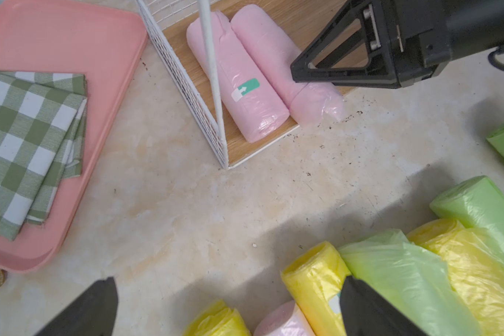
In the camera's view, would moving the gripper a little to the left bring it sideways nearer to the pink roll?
No.
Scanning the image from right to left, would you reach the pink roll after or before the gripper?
Before.
